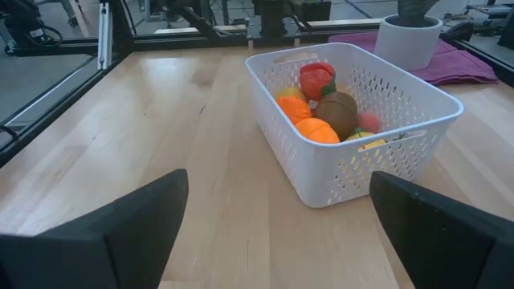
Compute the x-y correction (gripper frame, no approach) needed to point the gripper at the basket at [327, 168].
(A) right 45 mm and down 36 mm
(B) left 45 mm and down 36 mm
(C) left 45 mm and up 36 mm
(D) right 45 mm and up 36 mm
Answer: A
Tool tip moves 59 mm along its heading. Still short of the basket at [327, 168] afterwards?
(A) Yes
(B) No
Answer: A
